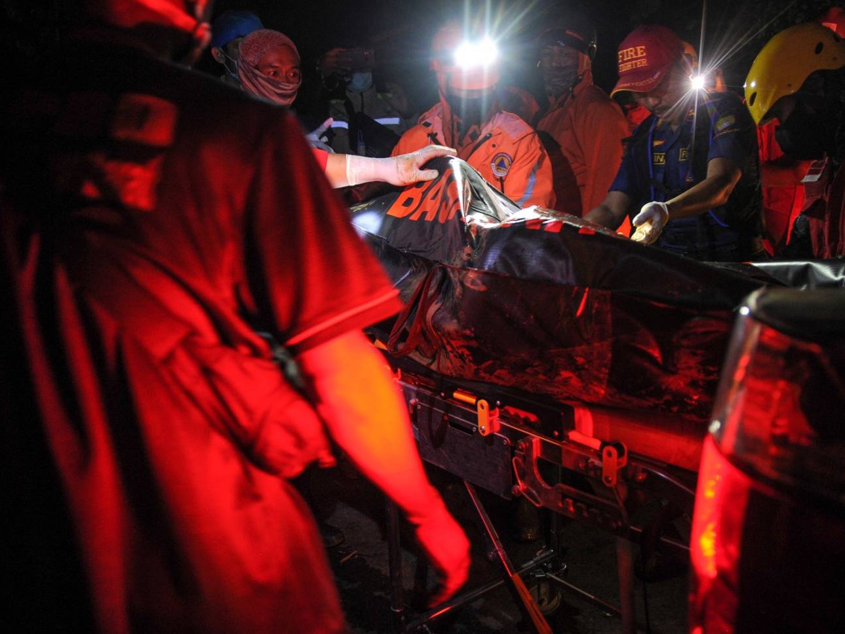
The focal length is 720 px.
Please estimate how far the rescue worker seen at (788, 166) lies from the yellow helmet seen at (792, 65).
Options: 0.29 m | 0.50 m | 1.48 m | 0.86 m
0.29 m
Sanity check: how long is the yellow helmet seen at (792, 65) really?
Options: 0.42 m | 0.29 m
0.29 m
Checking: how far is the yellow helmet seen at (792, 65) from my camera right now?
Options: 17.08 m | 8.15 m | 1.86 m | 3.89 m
1.86 m
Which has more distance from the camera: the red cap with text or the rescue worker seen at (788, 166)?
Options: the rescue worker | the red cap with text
the rescue worker
